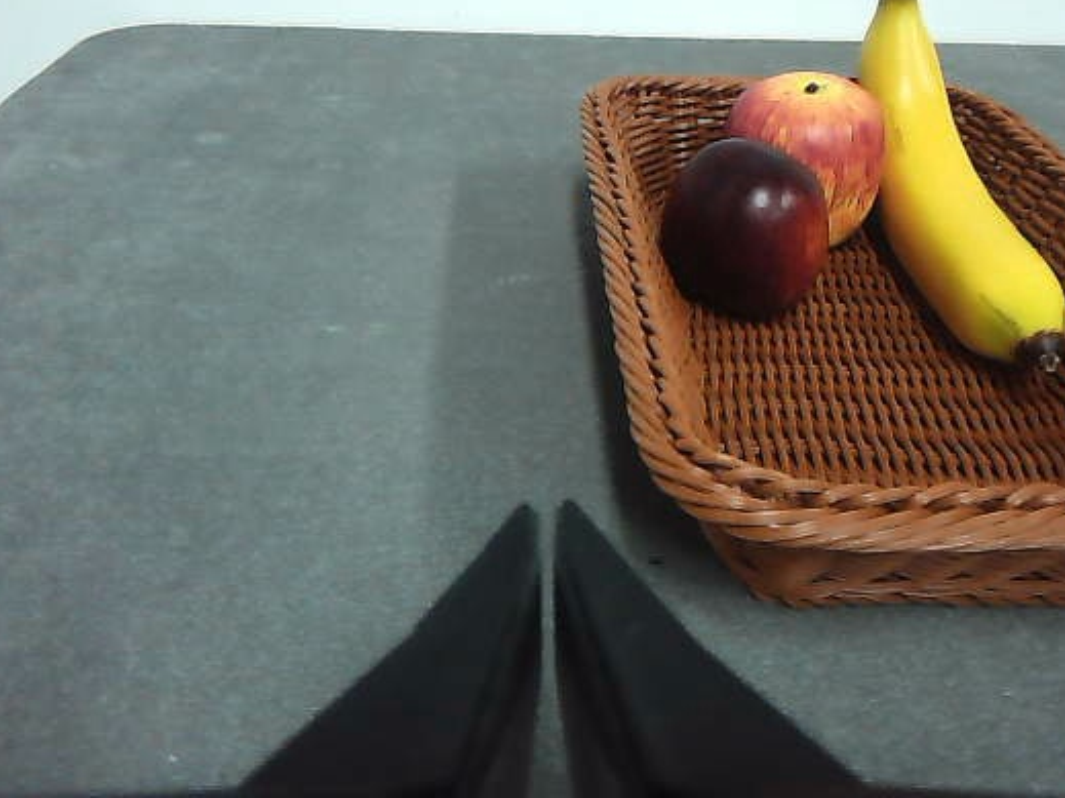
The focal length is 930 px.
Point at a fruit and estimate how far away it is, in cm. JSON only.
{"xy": [813, 115], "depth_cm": 37.2}
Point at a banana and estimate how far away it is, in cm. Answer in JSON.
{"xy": [996, 294], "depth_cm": 32.1}
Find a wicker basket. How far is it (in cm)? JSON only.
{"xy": [850, 454], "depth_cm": 29.9}
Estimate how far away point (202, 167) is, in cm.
47.7
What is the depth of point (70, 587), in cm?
25.3
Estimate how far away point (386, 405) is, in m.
0.324
